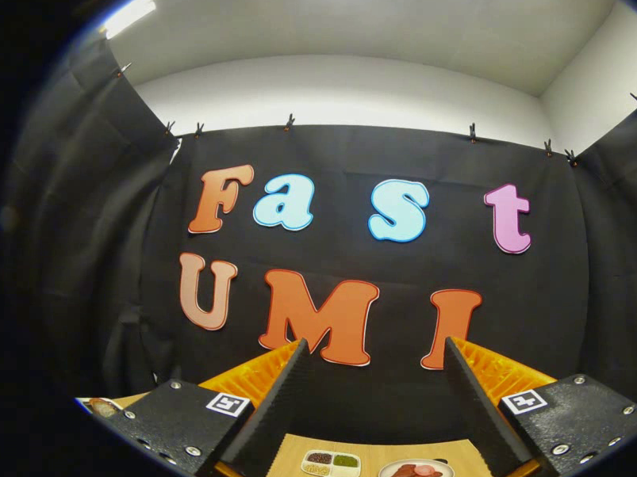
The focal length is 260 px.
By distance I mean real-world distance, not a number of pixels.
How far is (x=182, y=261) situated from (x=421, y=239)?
0.924 metres

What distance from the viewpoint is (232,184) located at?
1.032 meters

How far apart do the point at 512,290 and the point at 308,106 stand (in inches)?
93.16

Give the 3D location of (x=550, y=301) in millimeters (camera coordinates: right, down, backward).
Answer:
(710, 243, -556)

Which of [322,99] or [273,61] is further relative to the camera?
[273,61]

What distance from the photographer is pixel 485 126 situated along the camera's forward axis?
1.913m

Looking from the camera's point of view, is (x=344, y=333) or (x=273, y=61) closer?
(x=344, y=333)

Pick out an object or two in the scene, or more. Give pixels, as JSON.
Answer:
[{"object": "plate", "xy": [416, 475]}, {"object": "table", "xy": [451, 454]}, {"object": "divided tray", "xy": [331, 464]}]

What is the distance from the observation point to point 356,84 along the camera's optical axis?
2.193 m

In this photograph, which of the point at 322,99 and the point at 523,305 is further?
the point at 322,99

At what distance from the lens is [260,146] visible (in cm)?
109.6

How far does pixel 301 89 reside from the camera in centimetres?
226.6

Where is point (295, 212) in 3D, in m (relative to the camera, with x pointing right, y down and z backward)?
(-0.080, -0.098, -0.876)

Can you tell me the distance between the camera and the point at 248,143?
1.137 m

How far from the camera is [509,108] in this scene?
1927 millimetres

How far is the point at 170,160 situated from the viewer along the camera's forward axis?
4.121 feet

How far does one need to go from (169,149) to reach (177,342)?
3.710ft

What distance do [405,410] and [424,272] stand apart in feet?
1.676
